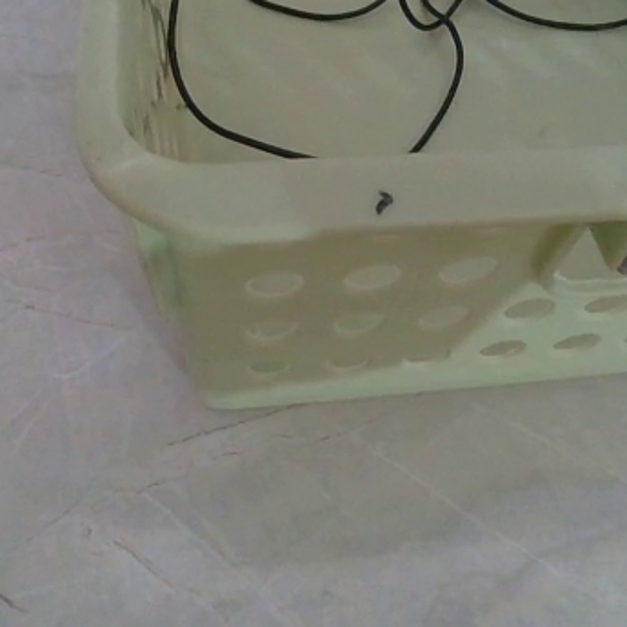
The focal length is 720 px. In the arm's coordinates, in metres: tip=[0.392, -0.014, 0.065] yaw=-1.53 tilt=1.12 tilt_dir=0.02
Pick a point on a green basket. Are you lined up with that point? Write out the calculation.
Green basket: at (344, 191)
Where the gripper would land, going straight down: (271, 606)
Error right in the picture ≈ 0.005 m
Error up in the picture ≈ 0.024 m
Picture right, in the arm's axes = (cos(yaw), sin(yaw)) = (cos(-1.53), sin(-1.53)) = (0.041, -0.999)
Picture up, in the arm's axes = (-sin(yaw), cos(yaw)) = (0.999, 0.041)
Move = error right × picture right + error up × picture up = 0.005 × (0.041, -0.999) + 0.024 × (0.999, 0.041) = (0.024, -0.004) m
Target = tip + move = (0.392, -0.014) + (0.024, -0.004) = (0.416, -0.018) m
Length of the move = √(0.024² + (-0.004)²) = 0.024 m
Lined up (within 0.02 m)? 0.024 ≥ 0.02, so no
